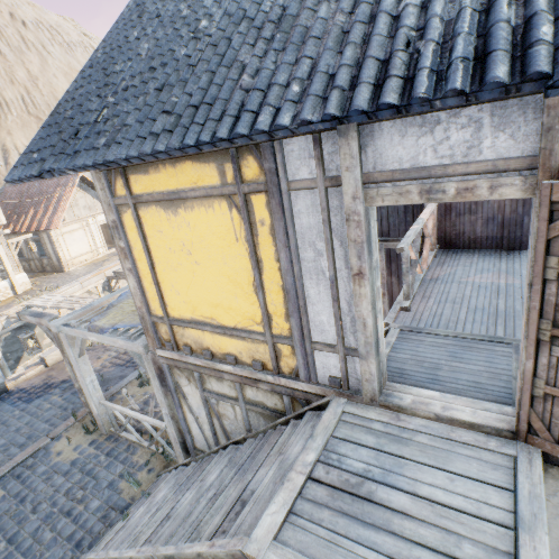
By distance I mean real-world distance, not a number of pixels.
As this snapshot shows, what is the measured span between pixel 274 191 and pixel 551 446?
3200 mm

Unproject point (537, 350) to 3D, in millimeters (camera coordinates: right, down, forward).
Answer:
(1956, 540, 2747)

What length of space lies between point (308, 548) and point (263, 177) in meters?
3.11

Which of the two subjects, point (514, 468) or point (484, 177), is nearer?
point (484, 177)

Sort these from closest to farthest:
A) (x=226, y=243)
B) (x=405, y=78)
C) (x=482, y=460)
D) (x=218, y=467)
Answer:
(x=405, y=78) < (x=482, y=460) < (x=226, y=243) < (x=218, y=467)

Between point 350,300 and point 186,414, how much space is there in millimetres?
3893

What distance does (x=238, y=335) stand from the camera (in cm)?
457

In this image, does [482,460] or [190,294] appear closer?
[482,460]

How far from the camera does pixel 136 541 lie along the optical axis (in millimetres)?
4694

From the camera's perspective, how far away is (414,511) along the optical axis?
108 inches

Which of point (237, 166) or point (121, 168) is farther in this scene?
point (121, 168)

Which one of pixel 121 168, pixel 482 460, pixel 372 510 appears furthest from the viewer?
pixel 121 168

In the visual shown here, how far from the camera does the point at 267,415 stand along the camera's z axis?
4912mm

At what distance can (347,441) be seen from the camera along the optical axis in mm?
3448

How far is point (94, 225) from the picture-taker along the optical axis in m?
25.9

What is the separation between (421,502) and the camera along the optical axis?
280 centimetres

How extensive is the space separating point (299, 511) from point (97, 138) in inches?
168

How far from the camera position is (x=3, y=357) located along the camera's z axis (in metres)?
17.0

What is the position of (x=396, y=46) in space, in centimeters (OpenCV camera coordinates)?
(76, -151, 232)

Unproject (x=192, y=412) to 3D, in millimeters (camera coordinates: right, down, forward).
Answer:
(-1414, 2154, 5841)

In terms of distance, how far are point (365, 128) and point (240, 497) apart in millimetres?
3565

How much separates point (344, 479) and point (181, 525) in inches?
92.3

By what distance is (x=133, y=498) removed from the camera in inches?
268
